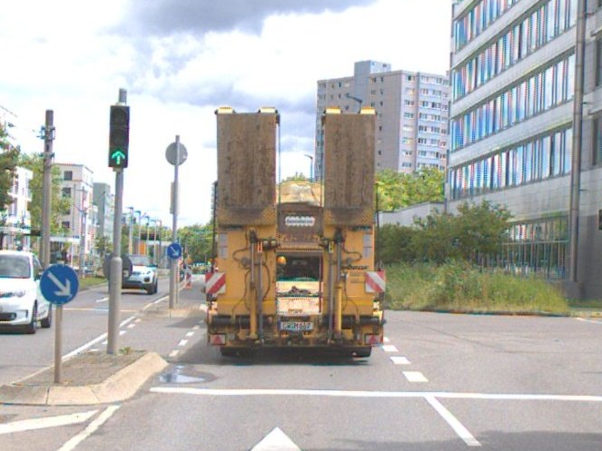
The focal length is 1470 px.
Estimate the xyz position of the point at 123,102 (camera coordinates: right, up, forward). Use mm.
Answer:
(-2430, 1598, 20197)

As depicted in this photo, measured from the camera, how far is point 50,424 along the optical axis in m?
13.3

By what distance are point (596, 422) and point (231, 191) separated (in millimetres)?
7740

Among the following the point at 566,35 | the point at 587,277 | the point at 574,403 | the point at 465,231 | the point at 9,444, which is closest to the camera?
the point at 9,444

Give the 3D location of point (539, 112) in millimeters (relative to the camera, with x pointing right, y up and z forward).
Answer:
(12169, 5449, 74420)

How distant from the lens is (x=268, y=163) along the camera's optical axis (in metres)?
20.3

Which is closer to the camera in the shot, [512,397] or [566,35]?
[512,397]

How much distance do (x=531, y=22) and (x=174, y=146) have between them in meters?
42.7

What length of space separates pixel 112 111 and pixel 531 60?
59.4 metres

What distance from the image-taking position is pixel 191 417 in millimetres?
13930

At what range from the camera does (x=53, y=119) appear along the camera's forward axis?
239ft

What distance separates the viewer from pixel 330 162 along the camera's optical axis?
20329 mm

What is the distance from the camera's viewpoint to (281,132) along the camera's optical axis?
2046cm

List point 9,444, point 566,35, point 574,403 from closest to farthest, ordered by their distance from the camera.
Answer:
point 9,444 → point 574,403 → point 566,35

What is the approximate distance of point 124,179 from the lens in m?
20.2

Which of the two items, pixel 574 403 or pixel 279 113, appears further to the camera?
pixel 279 113

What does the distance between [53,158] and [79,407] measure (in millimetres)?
59212

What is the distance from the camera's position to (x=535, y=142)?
248 ft

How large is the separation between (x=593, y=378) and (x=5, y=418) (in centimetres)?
838

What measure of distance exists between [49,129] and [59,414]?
59.7 m

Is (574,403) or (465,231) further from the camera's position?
(465,231)

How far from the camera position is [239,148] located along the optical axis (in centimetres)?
2030

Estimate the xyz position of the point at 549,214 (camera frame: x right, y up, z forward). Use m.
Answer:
(12.00, 0.52, 70.58)
